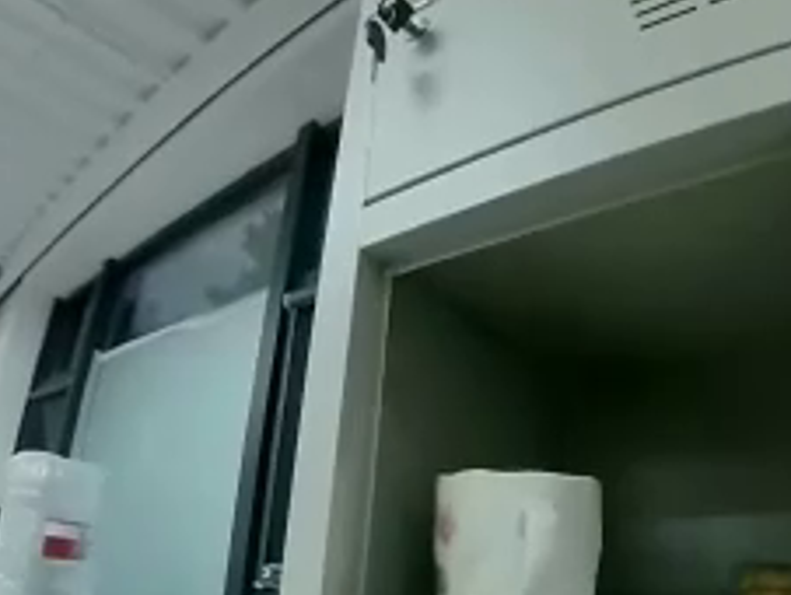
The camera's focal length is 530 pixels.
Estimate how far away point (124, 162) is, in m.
2.249
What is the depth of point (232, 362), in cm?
180.5
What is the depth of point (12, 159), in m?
2.544
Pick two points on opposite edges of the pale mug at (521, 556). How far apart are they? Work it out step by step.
Physical size ≈ 8.9 cm
Edge pixels: (435, 556), (600, 556)
Size in the image = 600 − 435 = 165 px
